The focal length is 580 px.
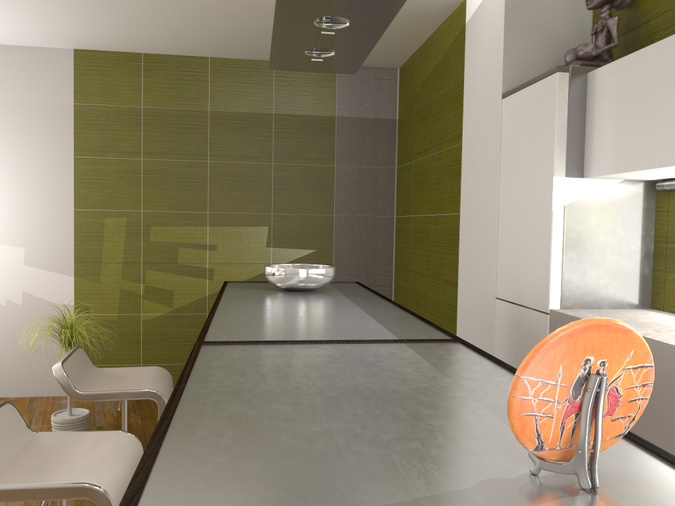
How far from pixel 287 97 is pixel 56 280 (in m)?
2.37

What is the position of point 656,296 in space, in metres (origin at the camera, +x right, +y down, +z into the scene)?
(1.35, 0.18, 2.47)

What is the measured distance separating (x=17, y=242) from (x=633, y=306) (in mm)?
4325

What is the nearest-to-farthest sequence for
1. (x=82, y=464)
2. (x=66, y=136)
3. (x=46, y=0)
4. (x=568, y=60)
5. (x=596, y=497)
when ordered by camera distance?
(x=596, y=497) < (x=82, y=464) < (x=568, y=60) < (x=46, y=0) < (x=66, y=136)

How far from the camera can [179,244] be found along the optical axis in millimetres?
4767

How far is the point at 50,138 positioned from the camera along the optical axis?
4583mm

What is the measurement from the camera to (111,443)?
1.78 m

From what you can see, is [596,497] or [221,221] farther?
[221,221]

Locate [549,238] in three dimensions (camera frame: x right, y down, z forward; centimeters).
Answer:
(88, -6, 243)

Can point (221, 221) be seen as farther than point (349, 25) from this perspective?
Yes

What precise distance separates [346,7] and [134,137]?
3561 mm

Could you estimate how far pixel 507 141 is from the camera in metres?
2.84

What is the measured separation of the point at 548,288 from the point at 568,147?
1.92ft

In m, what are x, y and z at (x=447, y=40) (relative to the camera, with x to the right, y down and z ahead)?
(0.70, -1.35, 3.72)

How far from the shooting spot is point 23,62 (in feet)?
14.8

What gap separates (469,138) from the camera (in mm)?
3344

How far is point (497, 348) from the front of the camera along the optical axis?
2.93 m

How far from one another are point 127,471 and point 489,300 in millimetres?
1970

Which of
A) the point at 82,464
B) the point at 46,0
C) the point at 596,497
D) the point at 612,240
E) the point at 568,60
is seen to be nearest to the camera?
the point at 596,497

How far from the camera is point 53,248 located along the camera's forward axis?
463 centimetres

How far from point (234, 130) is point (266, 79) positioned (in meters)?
0.49

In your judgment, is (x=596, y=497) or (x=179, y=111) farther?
(x=179, y=111)

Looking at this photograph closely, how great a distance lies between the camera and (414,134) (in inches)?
176
